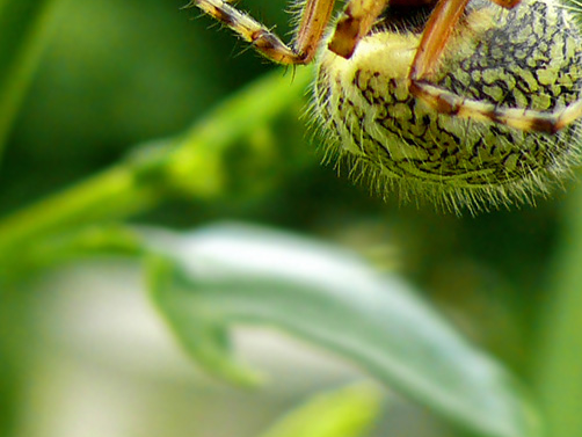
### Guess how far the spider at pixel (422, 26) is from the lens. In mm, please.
84

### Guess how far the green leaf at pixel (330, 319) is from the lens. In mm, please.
96

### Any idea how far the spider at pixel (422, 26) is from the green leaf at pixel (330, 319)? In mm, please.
21

